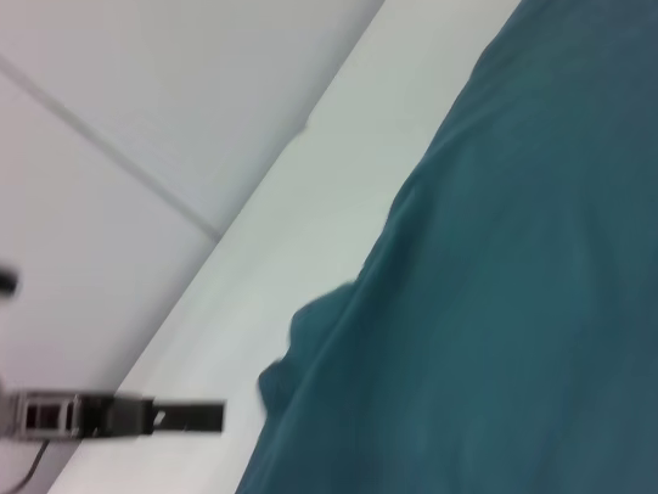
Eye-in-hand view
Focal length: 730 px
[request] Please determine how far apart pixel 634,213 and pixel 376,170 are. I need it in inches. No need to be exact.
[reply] 11 inches.
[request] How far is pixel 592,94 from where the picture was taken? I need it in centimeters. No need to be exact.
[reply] 52 centimeters.
